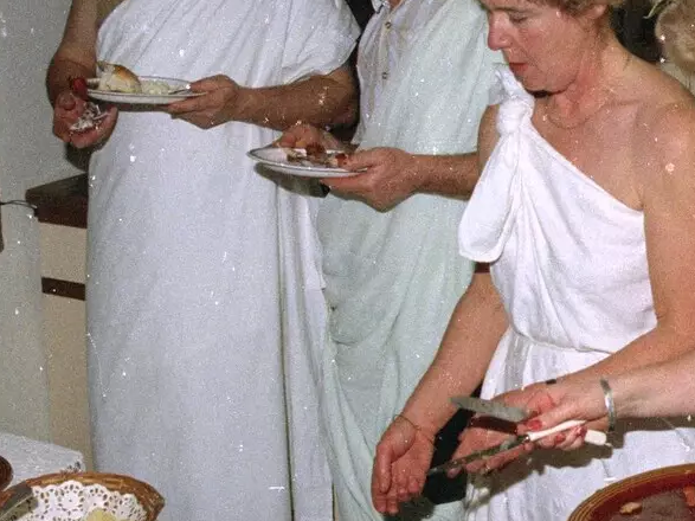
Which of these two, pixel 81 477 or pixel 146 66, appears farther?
pixel 146 66

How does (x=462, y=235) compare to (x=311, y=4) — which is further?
(x=311, y=4)

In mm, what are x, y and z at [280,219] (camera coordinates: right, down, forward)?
(-149, -91, 3091)

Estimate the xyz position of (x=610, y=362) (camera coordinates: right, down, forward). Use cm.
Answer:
(38, 15, 198)

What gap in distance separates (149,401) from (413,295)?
0.75m

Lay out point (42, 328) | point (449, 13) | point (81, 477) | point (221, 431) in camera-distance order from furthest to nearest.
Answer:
point (42, 328)
point (221, 431)
point (449, 13)
point (81, 477)

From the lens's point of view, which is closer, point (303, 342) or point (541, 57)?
point (541, 57)

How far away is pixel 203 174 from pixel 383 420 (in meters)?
0.67

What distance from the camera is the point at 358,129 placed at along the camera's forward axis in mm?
2996

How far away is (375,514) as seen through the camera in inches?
114

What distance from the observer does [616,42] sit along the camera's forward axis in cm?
206

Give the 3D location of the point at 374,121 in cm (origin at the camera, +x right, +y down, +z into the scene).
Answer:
(6, -28, 278)

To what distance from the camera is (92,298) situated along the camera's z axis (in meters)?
3.20

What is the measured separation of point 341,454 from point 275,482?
0.31 m

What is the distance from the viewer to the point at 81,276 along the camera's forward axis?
3.63 meters

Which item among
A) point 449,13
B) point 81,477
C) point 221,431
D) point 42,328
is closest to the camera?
point 81,477

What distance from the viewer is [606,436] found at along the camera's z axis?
197cm

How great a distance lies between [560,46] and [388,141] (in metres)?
0.79

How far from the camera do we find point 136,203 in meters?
3.08

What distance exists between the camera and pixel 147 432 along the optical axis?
3.18 metres

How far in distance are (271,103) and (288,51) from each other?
0.17m

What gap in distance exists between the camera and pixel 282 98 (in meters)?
3.01

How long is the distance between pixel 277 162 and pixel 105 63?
59 centimetres
